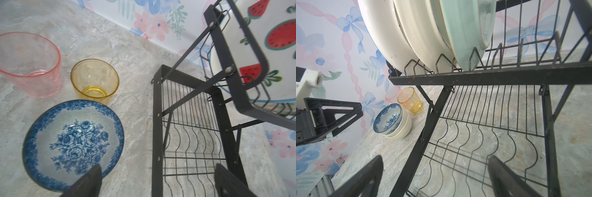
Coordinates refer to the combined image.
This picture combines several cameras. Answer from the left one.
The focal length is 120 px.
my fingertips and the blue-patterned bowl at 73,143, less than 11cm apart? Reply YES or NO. NO
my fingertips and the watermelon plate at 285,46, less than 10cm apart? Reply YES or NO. NO
